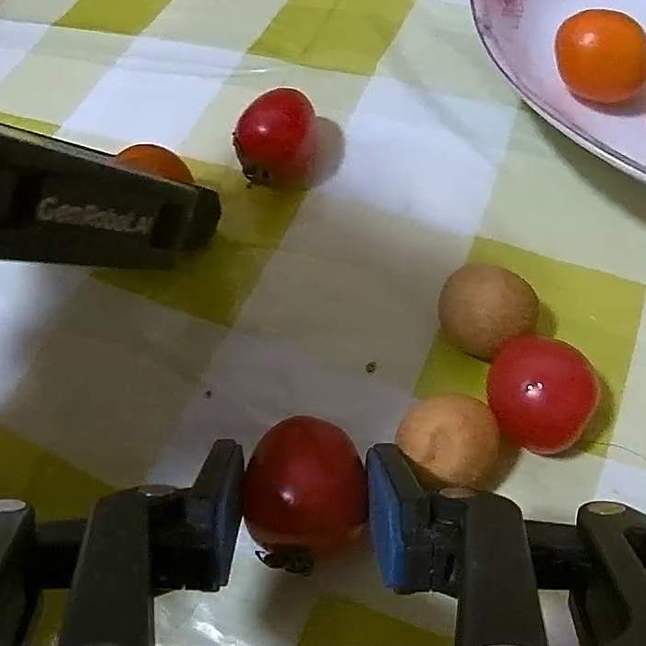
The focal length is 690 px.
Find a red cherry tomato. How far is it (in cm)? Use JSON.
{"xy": [543, 389], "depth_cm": 15.6}
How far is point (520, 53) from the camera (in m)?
0.221
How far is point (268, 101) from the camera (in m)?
0.220
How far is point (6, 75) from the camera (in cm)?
29.1
